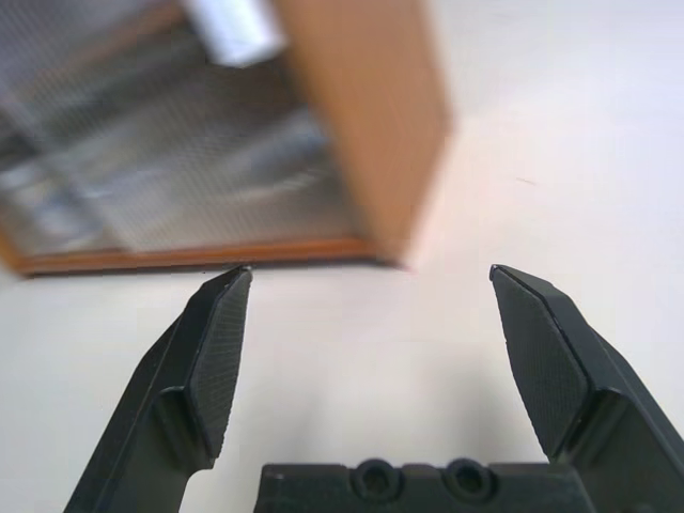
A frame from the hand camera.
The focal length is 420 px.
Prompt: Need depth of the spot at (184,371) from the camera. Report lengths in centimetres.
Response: The camera is 6.8 cm from the spot at (184,371).

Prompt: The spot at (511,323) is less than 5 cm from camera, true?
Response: no

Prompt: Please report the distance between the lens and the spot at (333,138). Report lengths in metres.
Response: I'd estimate 0.180 m.

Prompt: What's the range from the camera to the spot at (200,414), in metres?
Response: About 0.069 m from the camera.

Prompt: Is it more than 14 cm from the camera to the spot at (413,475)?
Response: no

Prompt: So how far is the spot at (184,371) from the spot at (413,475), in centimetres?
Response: They're about 3.9 cm apart.

